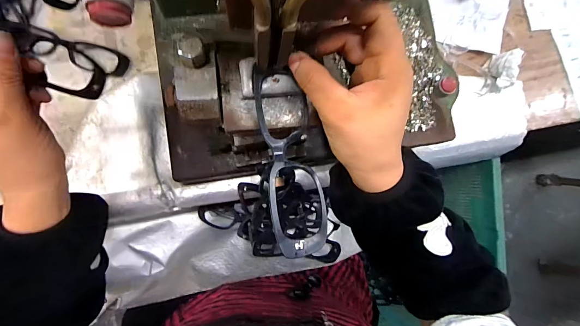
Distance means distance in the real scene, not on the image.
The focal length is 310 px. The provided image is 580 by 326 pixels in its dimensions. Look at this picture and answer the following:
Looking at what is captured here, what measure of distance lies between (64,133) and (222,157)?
22.8 centimetres

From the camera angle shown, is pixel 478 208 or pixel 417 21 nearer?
pixel 417 21

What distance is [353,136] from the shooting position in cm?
21.8

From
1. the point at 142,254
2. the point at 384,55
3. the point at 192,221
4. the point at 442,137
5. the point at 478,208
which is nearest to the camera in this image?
the point at 384,55

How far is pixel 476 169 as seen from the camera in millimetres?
1228

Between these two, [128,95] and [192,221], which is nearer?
[128,95]

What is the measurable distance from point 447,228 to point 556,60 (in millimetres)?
553

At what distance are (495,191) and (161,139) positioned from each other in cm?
124.8

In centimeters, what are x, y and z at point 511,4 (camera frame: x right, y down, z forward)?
(39.7, -28.4, 55.6)

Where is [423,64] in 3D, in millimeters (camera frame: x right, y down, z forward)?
(173, -128, 401)

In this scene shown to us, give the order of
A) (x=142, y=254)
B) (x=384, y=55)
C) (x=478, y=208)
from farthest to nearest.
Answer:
(x=478, y=208), (x=142, y=254), (x=384, y=55)

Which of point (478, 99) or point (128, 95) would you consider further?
point (478, 99)

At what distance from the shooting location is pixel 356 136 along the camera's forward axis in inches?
8.58

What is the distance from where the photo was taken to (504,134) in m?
0.53

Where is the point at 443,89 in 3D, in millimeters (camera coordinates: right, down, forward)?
(196, -94, 396)

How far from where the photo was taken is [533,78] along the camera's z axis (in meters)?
0.58

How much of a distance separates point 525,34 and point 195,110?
0.65 metres

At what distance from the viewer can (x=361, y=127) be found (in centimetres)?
21.6

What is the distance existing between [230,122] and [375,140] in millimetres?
112

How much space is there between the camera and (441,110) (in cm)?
40.3

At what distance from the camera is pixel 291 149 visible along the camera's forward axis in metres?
0.38

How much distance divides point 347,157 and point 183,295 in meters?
0.32

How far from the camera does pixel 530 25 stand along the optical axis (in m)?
0.59
